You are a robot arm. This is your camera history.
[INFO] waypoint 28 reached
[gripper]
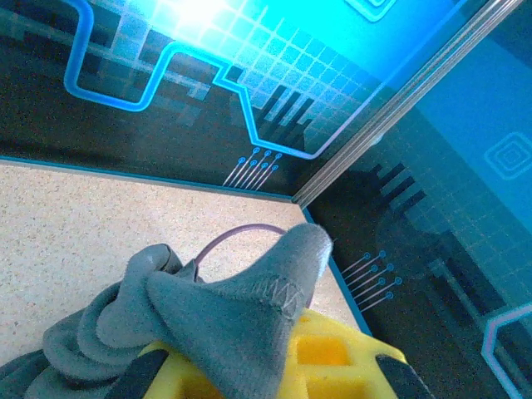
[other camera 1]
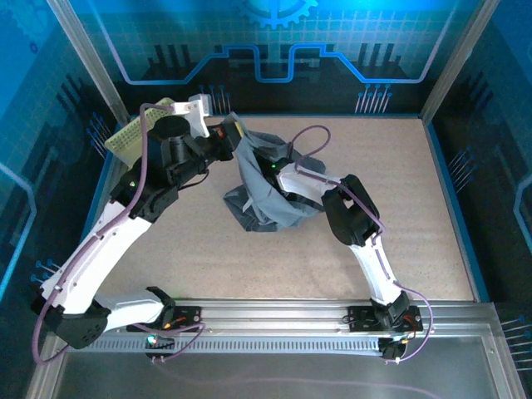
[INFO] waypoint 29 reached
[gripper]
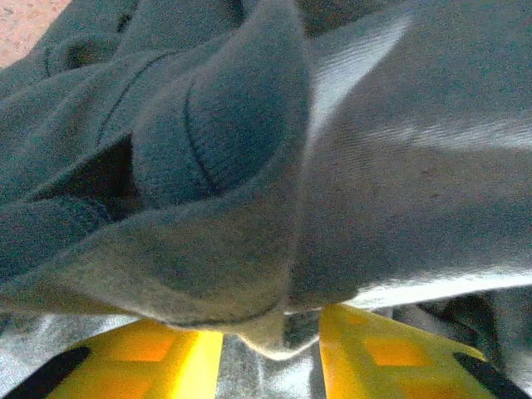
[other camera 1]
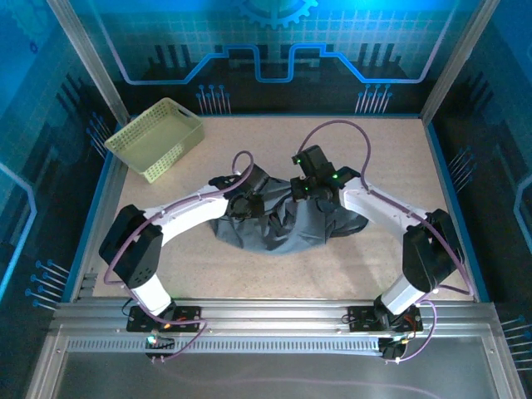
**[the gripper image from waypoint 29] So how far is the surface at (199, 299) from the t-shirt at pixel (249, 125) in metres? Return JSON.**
{"value_m": 0.037}

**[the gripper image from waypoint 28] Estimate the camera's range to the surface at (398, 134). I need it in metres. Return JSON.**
{"value_m": 0.806}

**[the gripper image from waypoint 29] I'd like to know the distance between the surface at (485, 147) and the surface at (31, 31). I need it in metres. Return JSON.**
{"value_m": 0.179}

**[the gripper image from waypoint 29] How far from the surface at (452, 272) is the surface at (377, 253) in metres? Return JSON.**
{"value_m": 0.018}

